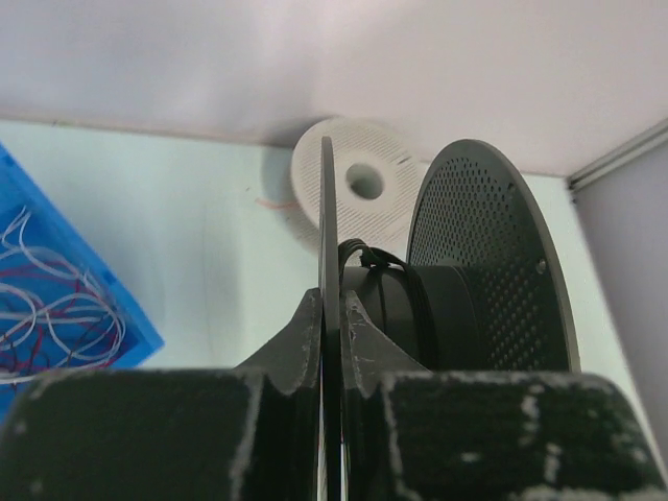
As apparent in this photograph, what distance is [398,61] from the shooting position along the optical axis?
475 mm

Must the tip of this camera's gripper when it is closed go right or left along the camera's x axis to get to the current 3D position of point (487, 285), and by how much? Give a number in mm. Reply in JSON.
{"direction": "right", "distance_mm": 59}

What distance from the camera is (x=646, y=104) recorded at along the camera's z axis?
2.055 ft

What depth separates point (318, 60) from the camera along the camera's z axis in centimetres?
45.7

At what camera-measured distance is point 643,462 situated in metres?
0.031

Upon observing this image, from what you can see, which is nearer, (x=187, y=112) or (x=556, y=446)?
(x=556, y=446)

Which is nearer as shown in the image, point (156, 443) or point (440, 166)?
point (156, 443)

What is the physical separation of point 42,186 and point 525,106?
63.6cm

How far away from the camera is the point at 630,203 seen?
0.747 metres

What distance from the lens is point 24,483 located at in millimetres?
30

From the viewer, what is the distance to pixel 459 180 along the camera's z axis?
0.612 ft

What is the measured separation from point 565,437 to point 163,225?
0.509 m

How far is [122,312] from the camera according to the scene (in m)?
0.377

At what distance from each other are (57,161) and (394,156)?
416 mm

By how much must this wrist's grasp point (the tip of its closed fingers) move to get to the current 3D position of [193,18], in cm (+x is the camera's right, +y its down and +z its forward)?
(-13.6, -24.3, 23.8)

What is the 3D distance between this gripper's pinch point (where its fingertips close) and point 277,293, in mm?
367

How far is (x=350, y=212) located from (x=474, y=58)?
237 mm

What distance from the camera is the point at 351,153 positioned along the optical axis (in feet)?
1.785

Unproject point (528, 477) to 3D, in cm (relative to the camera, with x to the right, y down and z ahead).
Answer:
(1.4, 1.7, 3.0)

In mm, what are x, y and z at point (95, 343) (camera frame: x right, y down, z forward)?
(-246, 91, 410)

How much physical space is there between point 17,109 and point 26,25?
129mm

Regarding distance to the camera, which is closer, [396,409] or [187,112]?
[396,409]

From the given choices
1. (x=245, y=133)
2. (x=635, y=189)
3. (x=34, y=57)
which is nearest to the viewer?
(x=34, y=57)

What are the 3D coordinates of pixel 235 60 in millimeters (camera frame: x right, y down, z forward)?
(-111, -211, 441)

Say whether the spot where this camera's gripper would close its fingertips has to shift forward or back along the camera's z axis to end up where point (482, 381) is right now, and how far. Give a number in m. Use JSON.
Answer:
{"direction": "back", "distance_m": 0.115}

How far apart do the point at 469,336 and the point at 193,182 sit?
445 millimetres

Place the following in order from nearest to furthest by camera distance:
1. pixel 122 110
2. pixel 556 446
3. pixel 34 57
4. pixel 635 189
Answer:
pixel 556 446
pixel 34 57
pixel 122 110
pixel 635 189
